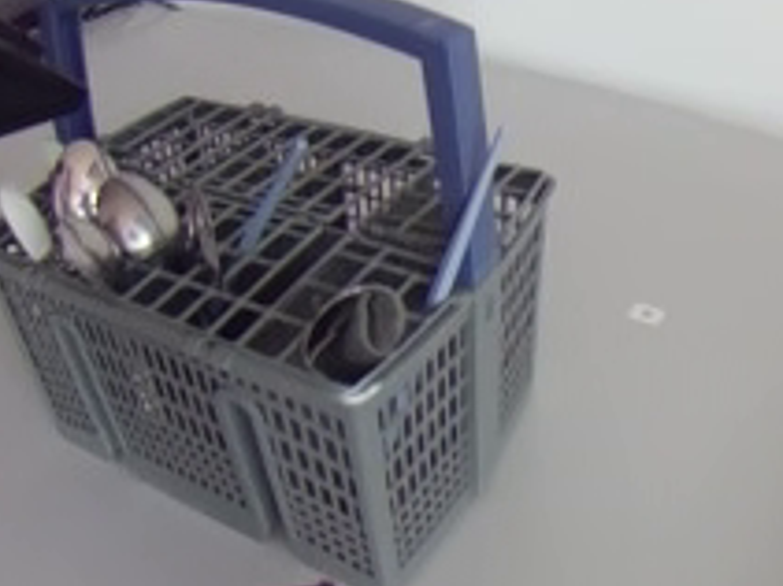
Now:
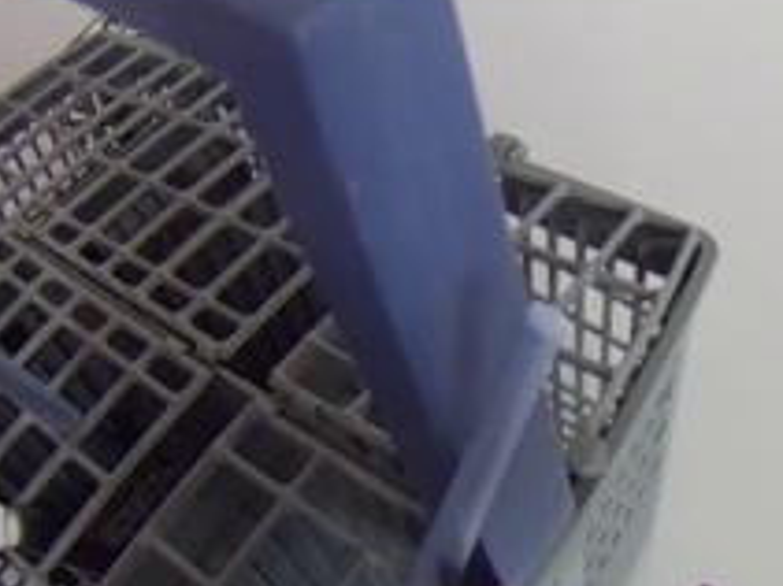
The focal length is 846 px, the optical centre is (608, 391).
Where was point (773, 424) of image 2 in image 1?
[592, 502]
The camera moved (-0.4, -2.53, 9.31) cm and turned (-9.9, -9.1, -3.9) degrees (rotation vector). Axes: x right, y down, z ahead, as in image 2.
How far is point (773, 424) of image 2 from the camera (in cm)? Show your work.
Same point in image 1: (592, 502)
Lens distortion: small
Without the rotation = (592, 502) rotated by (9.9, 9.1, 3.9) degrees = (724, 359)
Parallax in y = 359 - 424 = -65 px
Pixels from centre = 359 - 391 = -32 px
Depth = (focal length * move down - pixels from centre * move ahead) / parallax = (846 * (-2.53) - (-32) * 9.31) / (-65) = (-2140.38 - (-297.92)) / (-65) = -1842.46 / (-65) = 28.3 cm
